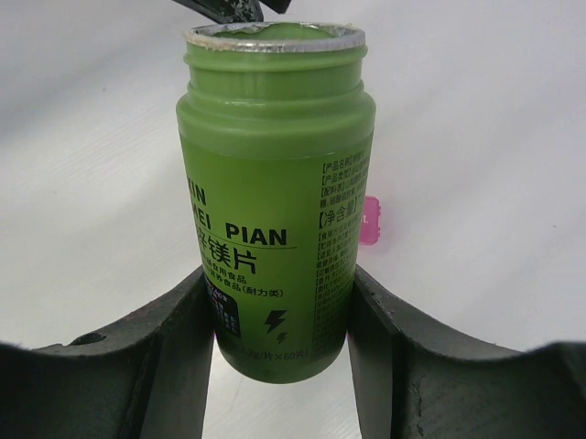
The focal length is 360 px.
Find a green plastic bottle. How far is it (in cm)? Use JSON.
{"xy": [276, 112], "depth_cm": 6.9}
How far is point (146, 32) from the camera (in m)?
0.395
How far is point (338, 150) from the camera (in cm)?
7.6
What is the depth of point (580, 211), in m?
0.306
